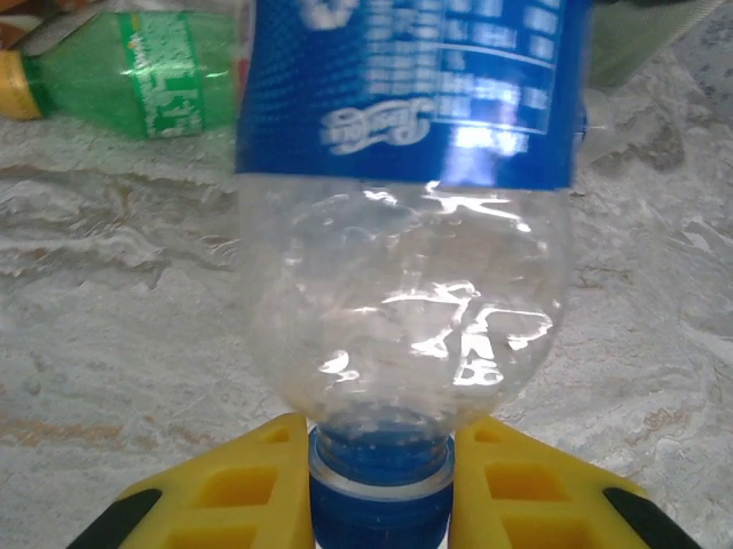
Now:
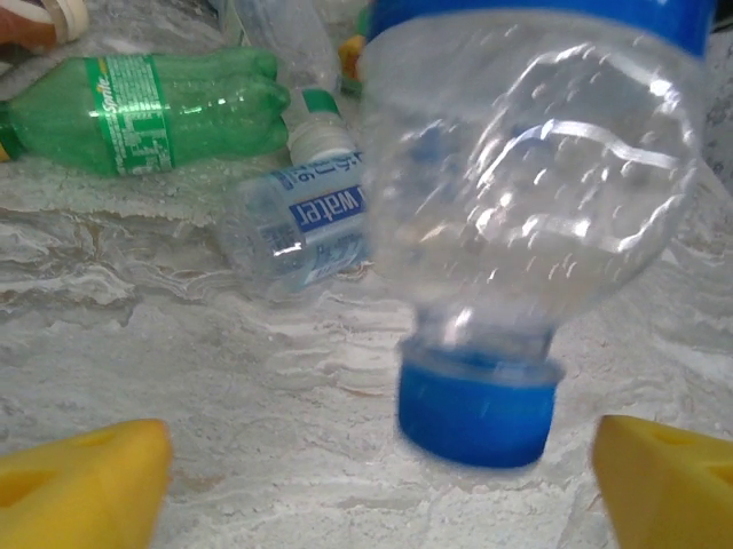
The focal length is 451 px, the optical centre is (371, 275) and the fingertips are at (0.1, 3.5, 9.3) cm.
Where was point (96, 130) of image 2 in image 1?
[127, 89]
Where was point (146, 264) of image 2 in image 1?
[174, 228]
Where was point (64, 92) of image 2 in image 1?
[96, 47]
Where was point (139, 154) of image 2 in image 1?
[169, 115]
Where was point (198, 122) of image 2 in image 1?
[230, 84]
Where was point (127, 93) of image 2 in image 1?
[160, 50]
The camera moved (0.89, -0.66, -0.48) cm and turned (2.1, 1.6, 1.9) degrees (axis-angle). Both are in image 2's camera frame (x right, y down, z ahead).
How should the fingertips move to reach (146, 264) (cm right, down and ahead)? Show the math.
In image 1: (174, 228)
Lens distortion: small
Without the rotation = (174, 228) rotated by (-2.1, -1.6, -1.9) degrees = (158, 251)
Parallax in y = 251 - 264 = -13 px
Pixels from centre = 251 - 275 = -24 px
Depth = (focal length * move down - pixels from centre * move ahead) / parallax = (451 * (-0.66) - (-24) * (-0.48)) / (-13) = (-297.66 - 11.52) / (-13) = -309.18 / (-13) = 23.8 cm
Right of the camera = (x - centre x) * depth / focal length = (146 - 371) * 23.8 / 451 = -11.9 cm
Down from the camera = (y - centre y) * depth / focal length = (264 - 275) * 23.8 / 451 = -0.6 cm
Offset = (right, down, depth) - fingertips = (-11.9, -0.6, 23.8) - (0.1, 3.5, 9.3) = (-12.0, -4.1, 14.5) cm
Between the fingers? no
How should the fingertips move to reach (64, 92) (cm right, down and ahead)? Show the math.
In image 1: (96, 47)
Lens distortion: small
Without the rotation = (96, 47) rotated by (-2.1, -1.6, -1.9) degrees = (76, 73)
Parallax in y = 73 - 92 = -19 px
Pixels from centre = 73 - 275 = -202 px
Depth = (focal length * move down - pixels from centre * move ahead) / parallax = (451 * (-0.66) - (-202) * (-0.48)) / (-19) = (-297.66 - 96.96) / (-19) = -394.62 / (-19) = 20.8 cm
Right of the camera ≈ -14.4 cm
Down from the camera ≈ -8.6 cm
Offset = (right, down, depth) - fingertips = (-14.4, -8.6, 20.8) - (0.1, 3.5, 9.3) = (-14.5, -12.1, 11.5) cm
Between the fingers? no
